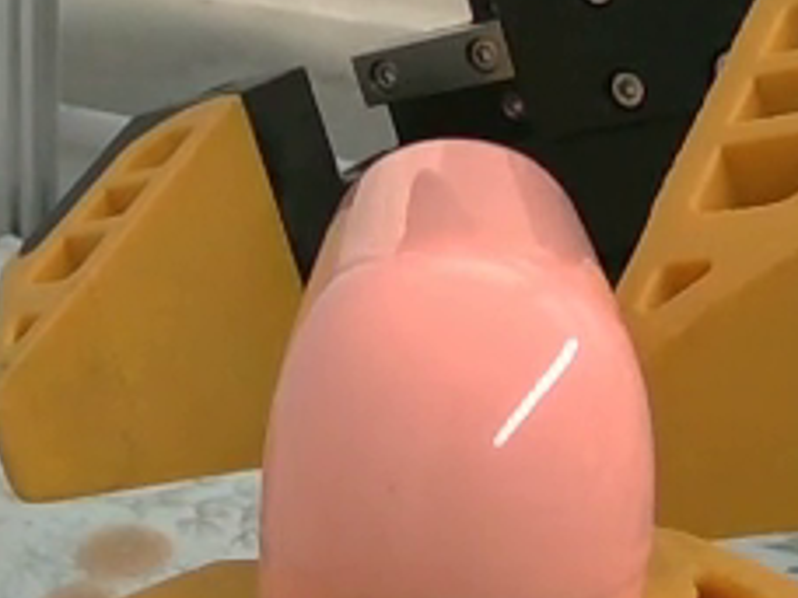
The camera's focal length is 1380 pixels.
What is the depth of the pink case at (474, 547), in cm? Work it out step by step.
Actual size ~ 2.0 cm
Edges: (264, 547), (649, 547)
Apparent size = 649 - 264 = 385 px
Depth = focal length * actual size / apparent size = 1380 * 2.0 / 385 = 7.2 cm
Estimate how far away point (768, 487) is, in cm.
11.4
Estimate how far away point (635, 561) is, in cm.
7.1
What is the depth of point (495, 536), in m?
0.07
